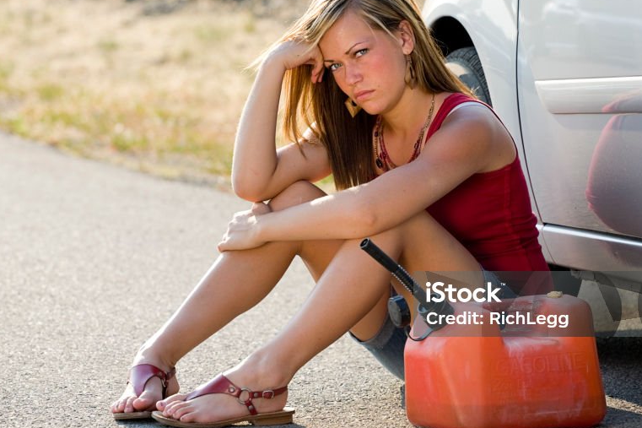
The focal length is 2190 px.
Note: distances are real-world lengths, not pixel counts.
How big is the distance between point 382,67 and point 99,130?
11.0 meters

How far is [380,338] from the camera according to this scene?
620cm

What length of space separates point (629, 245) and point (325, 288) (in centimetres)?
90

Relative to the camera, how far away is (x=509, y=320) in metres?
5.31

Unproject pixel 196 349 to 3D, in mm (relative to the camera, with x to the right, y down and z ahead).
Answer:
(-409, 445, 7214)

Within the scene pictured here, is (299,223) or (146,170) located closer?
(299,223)

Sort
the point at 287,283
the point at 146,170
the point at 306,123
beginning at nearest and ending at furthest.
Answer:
the point at 306,123, the point at 287,283, the point at 146,170

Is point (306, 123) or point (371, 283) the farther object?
point (306, 123)

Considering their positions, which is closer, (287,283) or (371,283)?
(371,283)

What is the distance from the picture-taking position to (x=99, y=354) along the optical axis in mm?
7035

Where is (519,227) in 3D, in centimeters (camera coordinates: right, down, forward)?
(55, 4, 602)

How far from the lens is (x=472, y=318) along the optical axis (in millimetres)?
5183

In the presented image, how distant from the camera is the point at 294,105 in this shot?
21.9ft

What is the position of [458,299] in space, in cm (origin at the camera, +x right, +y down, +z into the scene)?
(35, 21, 551)

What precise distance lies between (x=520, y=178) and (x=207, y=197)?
6611 millimetres

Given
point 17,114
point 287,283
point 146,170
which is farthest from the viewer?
point 17,114

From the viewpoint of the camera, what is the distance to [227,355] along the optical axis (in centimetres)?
708

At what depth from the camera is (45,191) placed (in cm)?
1271

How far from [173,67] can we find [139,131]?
594cm

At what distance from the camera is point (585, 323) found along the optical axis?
210 inches

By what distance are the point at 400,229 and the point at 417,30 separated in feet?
2.26

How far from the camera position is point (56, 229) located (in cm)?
1086

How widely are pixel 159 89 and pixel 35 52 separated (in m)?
4.95
